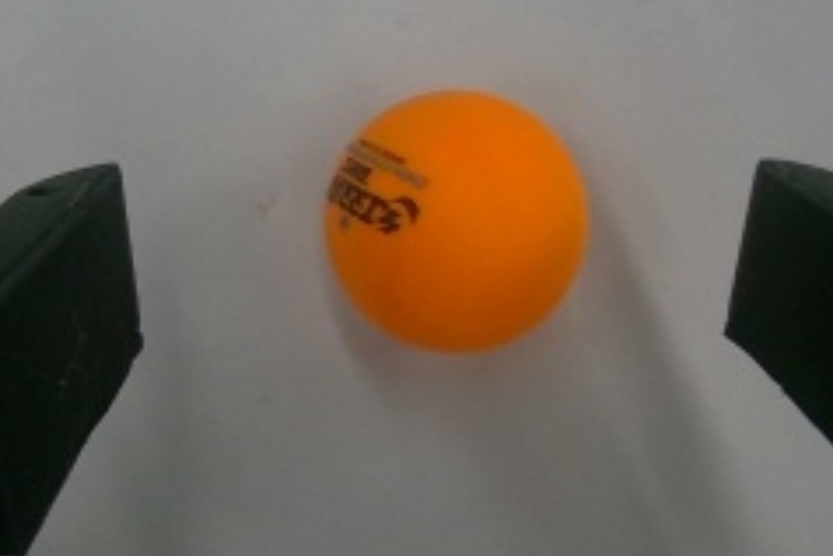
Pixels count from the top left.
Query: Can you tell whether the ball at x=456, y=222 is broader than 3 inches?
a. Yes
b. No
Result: b
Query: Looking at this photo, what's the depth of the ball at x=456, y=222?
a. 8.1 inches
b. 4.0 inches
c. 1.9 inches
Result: b
